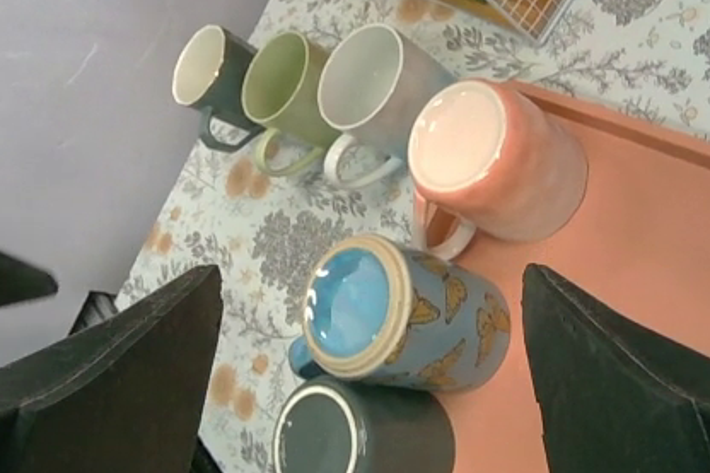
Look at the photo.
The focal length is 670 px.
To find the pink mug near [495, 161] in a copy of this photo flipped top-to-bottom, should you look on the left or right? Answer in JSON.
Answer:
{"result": "right"}
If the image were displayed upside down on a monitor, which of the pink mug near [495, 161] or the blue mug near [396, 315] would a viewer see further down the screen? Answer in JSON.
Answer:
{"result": "the pink mug"}
